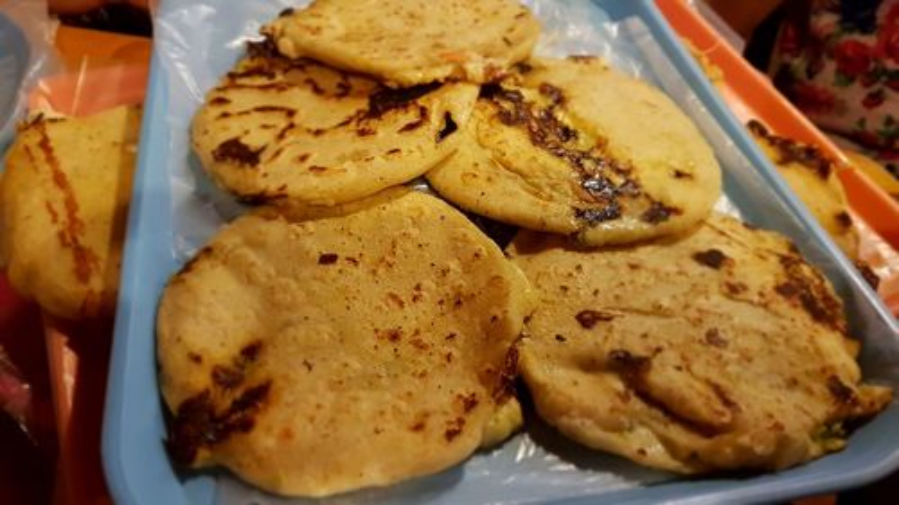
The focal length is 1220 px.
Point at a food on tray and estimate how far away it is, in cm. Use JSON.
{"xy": [693, 351], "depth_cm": 41.1}
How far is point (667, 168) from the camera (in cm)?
47.1
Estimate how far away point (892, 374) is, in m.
0.43
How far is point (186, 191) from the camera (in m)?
0.47
